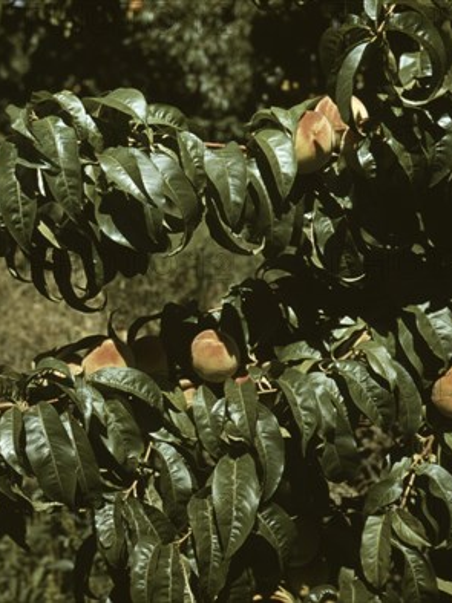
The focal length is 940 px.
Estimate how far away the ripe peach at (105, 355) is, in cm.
176.9
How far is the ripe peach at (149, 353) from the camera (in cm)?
179.7
